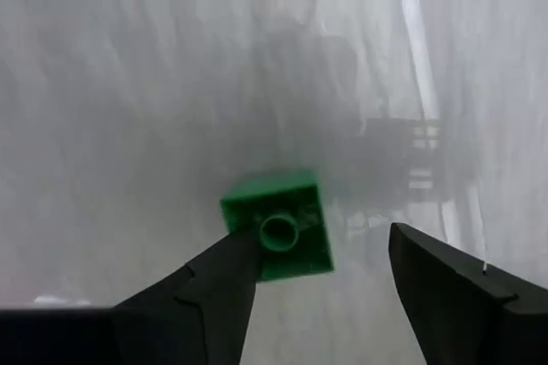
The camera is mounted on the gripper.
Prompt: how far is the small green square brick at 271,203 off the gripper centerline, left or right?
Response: left: 1.8 cm

